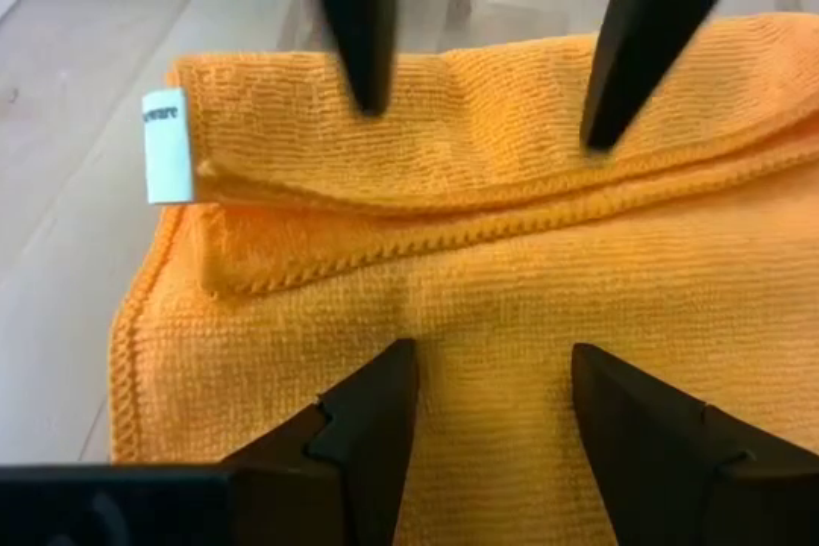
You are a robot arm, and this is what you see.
<question>Could you tell me how far to the left or right the white tag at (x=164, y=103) is from the fingers?
[a] left 6.8 centimeters [b] right 6.8 centimeters</question>
<answer>a</answer>
<question>What translation, sideways and vertical only, points the jaws at the towel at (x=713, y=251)?
[a] right 5.2 centimeters, then down 2.2 centimeters [b] left 5.2 centimeters, then up 2.2 centimeters [c] right 5.2 centimeters, then up 2.2 centimeters [d] left 5.2 centimeters, then down 2.2 centimeters</question>
<answer>c</answer>
<question>Looking down the gripper's axis, how far ahead of the tips is the towel in cm?</question>
<answer>1.5 centimeters</answer>
<question>Up or down, and how much, to bring the fingers in line with the white tag in the wrist camera picture?
[a] up 5.5 centimeters [b] down 5.5 centimeters</question>
<answer>a</answer>
